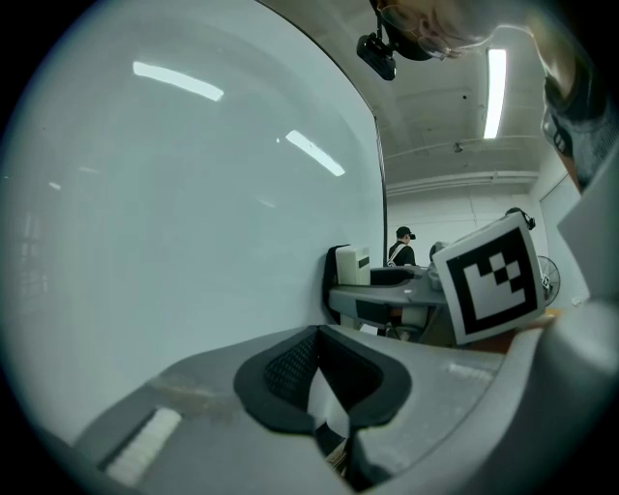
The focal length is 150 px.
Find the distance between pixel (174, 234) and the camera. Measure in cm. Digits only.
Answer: 7.8
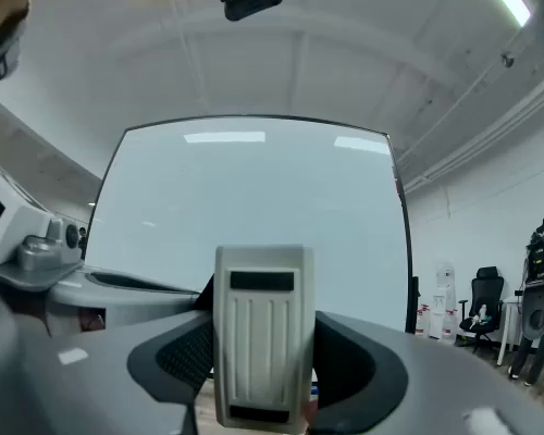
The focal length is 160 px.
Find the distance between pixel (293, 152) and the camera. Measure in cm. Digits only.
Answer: 57.9
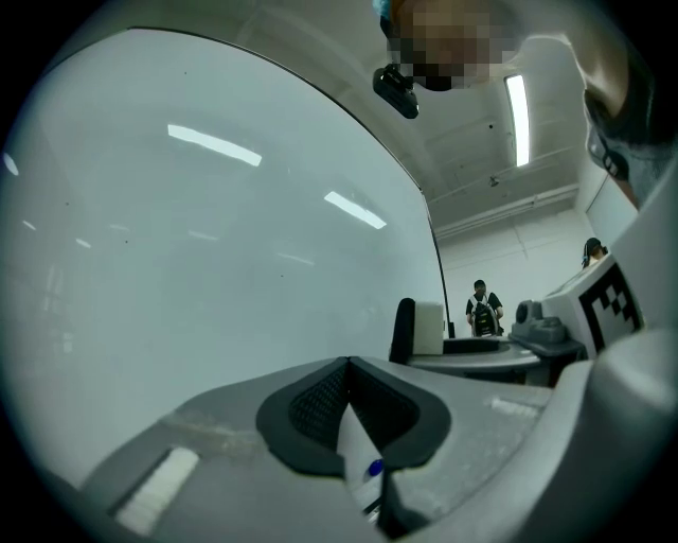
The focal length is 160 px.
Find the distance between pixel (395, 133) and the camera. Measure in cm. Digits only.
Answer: 206.7
